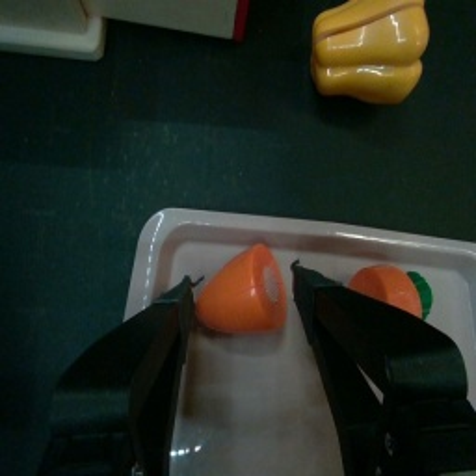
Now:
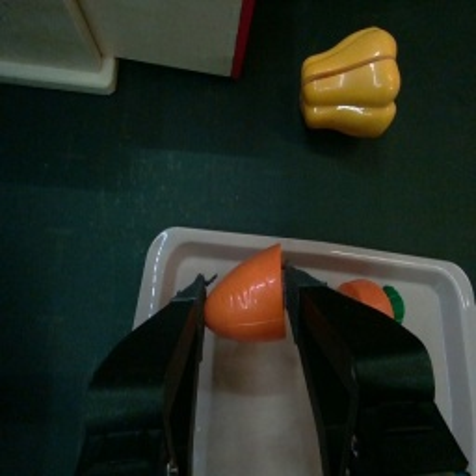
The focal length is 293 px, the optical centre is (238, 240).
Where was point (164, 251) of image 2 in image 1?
[158, 234]
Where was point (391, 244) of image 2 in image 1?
[414, 225]
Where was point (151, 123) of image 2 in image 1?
[144, 92]
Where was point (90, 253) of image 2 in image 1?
[76, 238]
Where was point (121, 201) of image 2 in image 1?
[111, 179]
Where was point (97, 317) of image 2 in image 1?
[84, 309]
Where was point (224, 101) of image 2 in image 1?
[225, 66]
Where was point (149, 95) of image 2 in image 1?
[141, 61]
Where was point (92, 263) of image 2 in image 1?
[78, 248]
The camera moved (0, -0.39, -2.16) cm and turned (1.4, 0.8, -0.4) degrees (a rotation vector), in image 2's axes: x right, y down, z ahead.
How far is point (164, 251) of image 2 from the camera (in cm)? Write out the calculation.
Match in image 1: (158, 234)
Lens distortion: small
Corrected for the turn = (158, 234) rotated by (-1.4, -0.8, 0.4) degrees = (154, 241)
Shift in x = 154 - 164 = -10 px
Pixels from centre = 154 - 238 = -84 px
Depth = (focal length * move right - pixels from centre * move ahead) / shift = (293 * 0 - (-84) * (-2.16)) / (-10) = (0 - 181.44) / (-10) = -181.44 / (-10) = 18.1 cm
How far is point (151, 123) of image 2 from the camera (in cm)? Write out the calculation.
Match in image 1: (144, 92)
Lens distortion: small, but non-square pixels can throw off triangulation
Estimated depth ~ 20.0 cm
